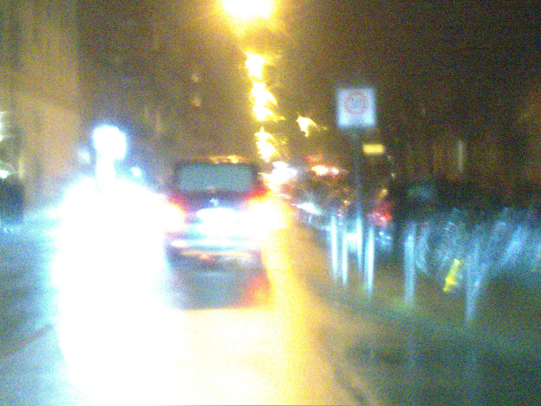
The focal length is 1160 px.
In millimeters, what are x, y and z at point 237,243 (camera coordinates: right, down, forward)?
(-569, 697, 19987)

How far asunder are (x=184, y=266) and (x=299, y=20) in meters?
4.65

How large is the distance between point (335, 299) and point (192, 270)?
16.5 feet

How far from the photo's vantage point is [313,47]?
18.5 metres

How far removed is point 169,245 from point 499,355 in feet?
32.5

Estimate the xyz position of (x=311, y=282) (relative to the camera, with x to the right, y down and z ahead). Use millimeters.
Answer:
(652, 1246, 18232)

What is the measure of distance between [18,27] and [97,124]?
12.8 metres

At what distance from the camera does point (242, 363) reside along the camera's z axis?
9731 millimetres

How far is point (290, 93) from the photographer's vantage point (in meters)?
18.6

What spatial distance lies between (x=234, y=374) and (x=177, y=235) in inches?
424

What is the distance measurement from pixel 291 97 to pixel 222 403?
36.2 feet

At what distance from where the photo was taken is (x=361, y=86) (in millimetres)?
18495

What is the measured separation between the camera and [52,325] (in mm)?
12120

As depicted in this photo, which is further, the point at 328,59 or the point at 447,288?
the point at 328,59

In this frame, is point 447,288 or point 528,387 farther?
point 447,288

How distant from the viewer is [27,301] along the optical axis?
14441 millimetres

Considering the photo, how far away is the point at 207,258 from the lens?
19.9 metres

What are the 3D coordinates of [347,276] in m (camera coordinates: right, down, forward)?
(1.23, 1.16, 18.49)

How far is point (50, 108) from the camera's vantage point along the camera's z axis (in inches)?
1840

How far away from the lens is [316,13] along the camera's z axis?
60.3ft

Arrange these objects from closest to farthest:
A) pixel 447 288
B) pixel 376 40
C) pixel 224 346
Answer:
pixel 224 346, pixel 447 288, pixel 376 40

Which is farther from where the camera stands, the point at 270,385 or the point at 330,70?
the point at 330,70

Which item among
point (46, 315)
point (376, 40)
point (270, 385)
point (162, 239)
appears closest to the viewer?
point (270, 385)
